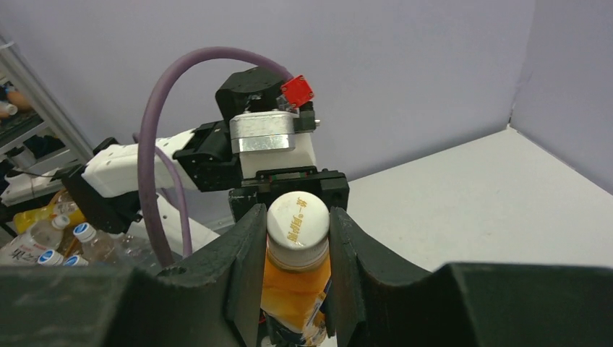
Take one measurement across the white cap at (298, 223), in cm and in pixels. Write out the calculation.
Real size: about 3.4 cm
Edge pixels: (298, 191), (298, 269)
Size in the image = 269 - 191 = 78 px
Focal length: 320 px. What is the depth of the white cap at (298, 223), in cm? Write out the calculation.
Distance = focal length * real size / size in the image = 320 * 3.4 / 78 = 13.9 cm
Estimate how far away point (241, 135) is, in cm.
20.7
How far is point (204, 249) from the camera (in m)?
0.092
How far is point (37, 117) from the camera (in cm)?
66.8
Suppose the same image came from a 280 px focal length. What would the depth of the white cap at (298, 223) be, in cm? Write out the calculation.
Distance = focal length * real size / size in the image = 280 * 3.4 / 78 = 12.2 cm
